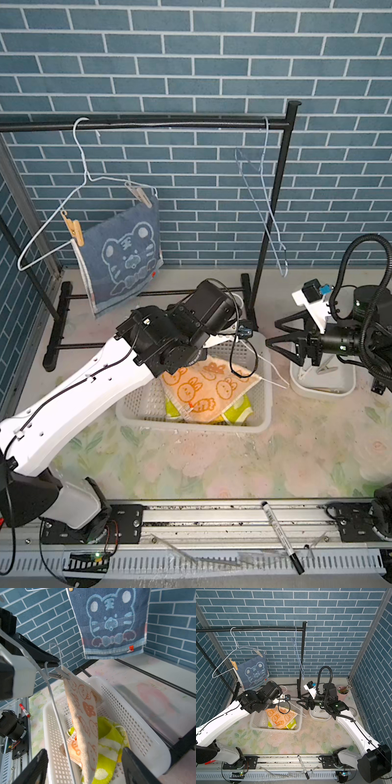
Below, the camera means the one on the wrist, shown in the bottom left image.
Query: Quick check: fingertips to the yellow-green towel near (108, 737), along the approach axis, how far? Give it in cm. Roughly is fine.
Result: 17
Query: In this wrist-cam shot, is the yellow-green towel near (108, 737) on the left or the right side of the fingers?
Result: right
